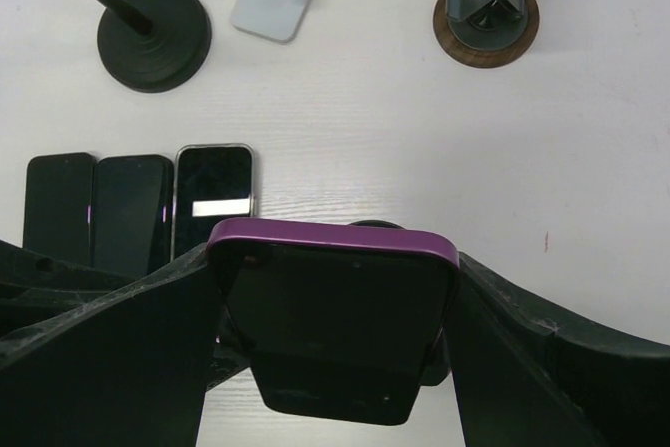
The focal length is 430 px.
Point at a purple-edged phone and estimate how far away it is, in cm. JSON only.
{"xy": [338, 291], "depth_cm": 12.3}
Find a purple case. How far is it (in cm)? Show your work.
Position in the image: (353, 237)
Edges: (212, 232), (456, 250)
Size in pixels = sqrt((456 - 212)**2 + (250 - 232)**2) = 245 px
Physical size ~ 6.4 cm
Distance = focal length * physical size / size in pixels = 430 * 6.4 / 245 = 11.2 cm
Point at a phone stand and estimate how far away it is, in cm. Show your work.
Position in the image: (476, 41)
Edges: (433, 17), (539, 17)
Size in pixels = 539 - 433 = 106 px
Physical size ~ 9.3 cm
Distance = focal length * physical size / size in pixels = 430 * 9.3 / 106 = 37.7 cm
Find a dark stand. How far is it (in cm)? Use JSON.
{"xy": [156, 24], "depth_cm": 40.8}
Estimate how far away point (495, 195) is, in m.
0.373
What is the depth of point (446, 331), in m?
0.137
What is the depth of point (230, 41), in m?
0.418
